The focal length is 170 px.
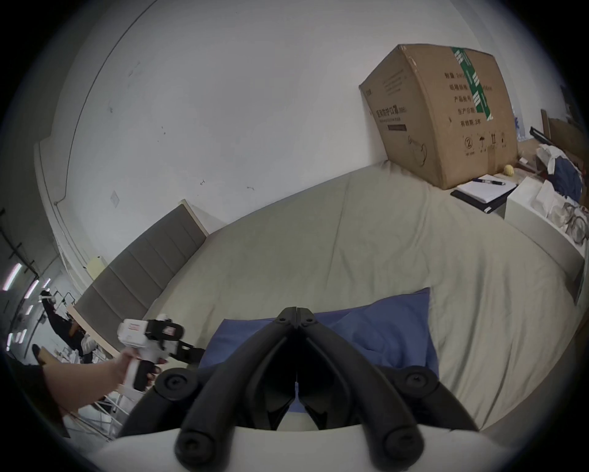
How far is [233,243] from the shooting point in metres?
0.881

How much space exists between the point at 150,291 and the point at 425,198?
1.399 metres

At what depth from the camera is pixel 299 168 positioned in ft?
3.513

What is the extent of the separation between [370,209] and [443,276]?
1.141 feet

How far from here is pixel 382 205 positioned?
541mm

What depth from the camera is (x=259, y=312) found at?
15.37 inches

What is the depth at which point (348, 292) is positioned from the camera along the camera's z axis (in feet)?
1.091

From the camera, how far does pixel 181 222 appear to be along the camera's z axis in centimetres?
118.6

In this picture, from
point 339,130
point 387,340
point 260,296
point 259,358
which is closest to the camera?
point 259,358

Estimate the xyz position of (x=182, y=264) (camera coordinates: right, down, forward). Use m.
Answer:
(-0.794, 0.200, 1.076)

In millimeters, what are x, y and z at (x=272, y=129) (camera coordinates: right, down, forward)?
(-132, -664, 950)

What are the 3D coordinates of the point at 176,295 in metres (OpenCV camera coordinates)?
(-0.577, 0.289, 0.698)

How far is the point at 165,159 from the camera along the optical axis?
1.095 metres

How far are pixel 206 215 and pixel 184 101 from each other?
94.2 cm

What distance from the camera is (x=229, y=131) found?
0.974 m

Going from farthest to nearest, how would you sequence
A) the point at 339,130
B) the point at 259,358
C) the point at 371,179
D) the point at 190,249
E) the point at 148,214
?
the point at 148,214
the point at 190,249
the point at 339,130
the point at 371,179
the point at 259,358

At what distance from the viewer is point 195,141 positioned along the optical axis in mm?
1015

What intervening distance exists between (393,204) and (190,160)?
1.343 meters

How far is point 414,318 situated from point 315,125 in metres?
1.063

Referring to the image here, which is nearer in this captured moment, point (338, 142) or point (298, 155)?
point (338, 142)

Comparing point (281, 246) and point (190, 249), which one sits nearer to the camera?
point (281, 246)

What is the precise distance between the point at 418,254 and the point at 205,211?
1442 mm

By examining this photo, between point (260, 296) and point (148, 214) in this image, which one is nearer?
point (260, 296)
